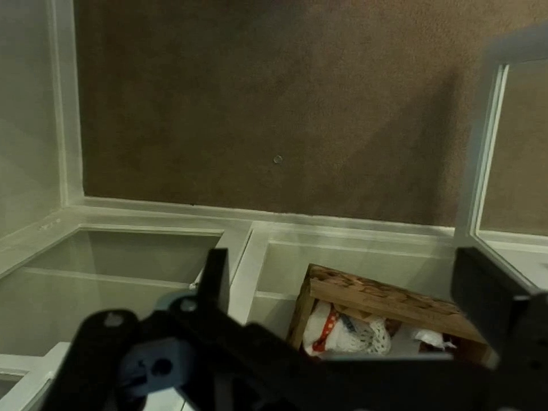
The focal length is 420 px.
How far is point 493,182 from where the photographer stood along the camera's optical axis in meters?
1.096

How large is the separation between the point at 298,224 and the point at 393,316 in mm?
536

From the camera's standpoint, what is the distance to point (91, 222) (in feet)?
3.589

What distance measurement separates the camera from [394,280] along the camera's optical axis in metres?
1.077

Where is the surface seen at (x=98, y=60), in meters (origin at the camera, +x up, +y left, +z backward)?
(0.393, 0.474, -1.124)

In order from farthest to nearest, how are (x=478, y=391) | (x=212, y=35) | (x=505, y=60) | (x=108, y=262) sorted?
(x=212, y=35) > (x=108, y=262) > (x=505, y=60) > (x=478, y=391)

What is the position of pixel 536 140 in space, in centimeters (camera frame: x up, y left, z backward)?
(16.2, -65.4, -106.0)

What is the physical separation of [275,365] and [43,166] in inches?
45.57

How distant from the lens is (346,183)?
3.771 feet

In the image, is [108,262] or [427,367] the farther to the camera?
[108,262]

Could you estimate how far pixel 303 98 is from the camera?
1099 millimetres

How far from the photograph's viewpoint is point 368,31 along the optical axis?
103.7 cm

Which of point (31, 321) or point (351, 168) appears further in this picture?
point (351, 168)

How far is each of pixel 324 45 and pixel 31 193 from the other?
2.690 ft

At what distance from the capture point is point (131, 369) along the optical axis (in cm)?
10.2

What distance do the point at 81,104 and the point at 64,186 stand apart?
0.236 m

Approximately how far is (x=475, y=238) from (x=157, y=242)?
2.484ft

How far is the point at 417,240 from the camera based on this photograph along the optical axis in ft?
3.499

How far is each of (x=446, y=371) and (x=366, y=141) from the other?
1.059 m

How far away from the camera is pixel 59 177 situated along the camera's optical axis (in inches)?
45.37

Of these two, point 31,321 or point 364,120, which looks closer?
point 31,321

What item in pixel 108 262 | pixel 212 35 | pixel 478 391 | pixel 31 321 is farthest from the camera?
pixel 212 35

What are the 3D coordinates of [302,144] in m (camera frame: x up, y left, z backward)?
(0.164, -0.076, -1.135)
